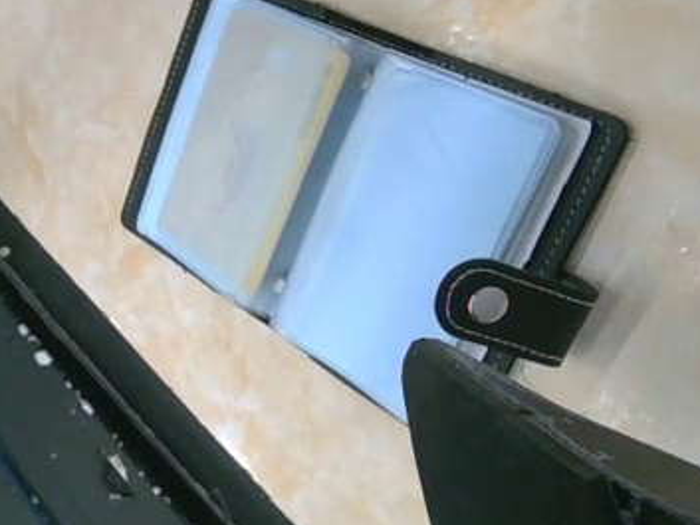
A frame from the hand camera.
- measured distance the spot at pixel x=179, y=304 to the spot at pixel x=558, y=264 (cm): 14.3
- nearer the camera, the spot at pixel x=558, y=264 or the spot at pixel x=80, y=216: spot at pixel x=558, y=264
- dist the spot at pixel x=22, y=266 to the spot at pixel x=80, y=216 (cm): 5.4
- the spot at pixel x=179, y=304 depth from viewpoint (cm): 32.2
